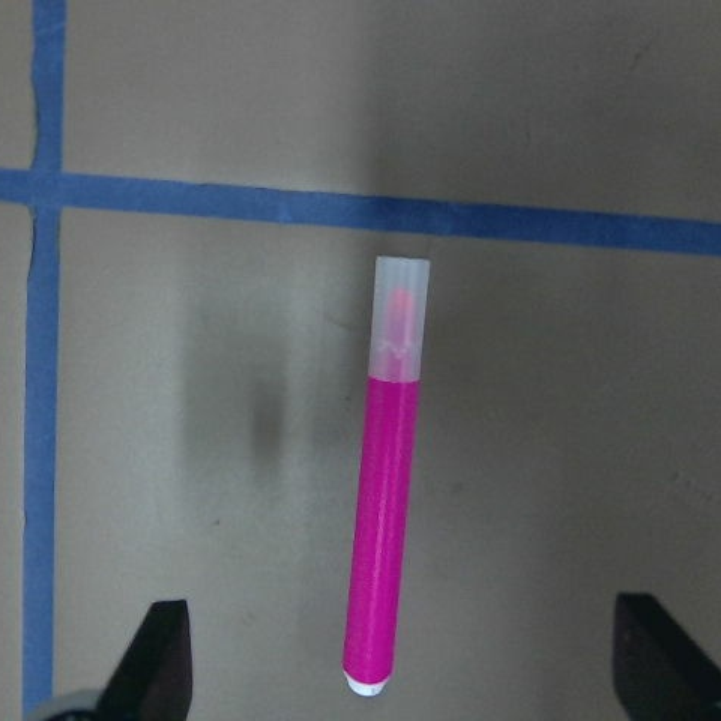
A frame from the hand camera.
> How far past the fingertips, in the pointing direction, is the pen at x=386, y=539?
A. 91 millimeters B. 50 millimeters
B
